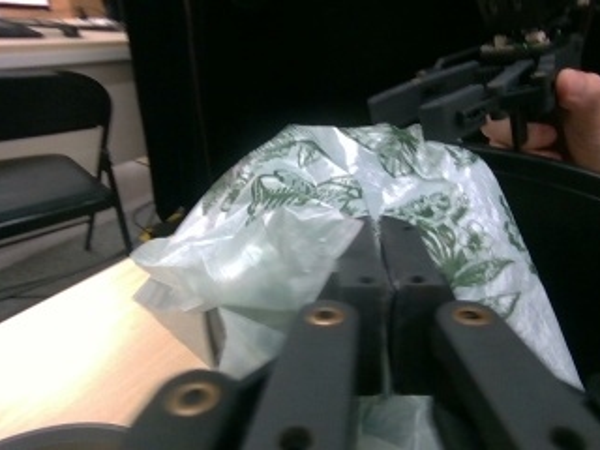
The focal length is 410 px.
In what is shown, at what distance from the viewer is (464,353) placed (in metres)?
0.060

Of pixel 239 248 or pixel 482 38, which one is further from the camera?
pixel 482 38

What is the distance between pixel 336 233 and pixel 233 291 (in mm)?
33

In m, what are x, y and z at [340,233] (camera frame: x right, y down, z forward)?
(0.012, 0.002, 0.114)

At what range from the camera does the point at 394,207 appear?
0.435 ft

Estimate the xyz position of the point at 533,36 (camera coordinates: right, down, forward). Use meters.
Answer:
(0.150, -0.121, 0.247)

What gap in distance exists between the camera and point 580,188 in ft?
0.757

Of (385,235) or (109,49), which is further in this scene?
(109,49)

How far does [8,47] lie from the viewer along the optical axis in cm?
131.7

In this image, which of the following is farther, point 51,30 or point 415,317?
point 51,30

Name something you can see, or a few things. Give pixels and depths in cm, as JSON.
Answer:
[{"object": "bag", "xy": [295, 225], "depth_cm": 11.9}]

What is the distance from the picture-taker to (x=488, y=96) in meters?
0.221

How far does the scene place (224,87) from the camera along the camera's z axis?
1.633 metres

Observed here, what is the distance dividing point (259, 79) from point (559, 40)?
139.6cm

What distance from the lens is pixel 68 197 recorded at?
1190mm

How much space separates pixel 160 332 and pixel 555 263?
0.393 m

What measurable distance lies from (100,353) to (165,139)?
1257 mm

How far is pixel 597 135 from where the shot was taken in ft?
0.809
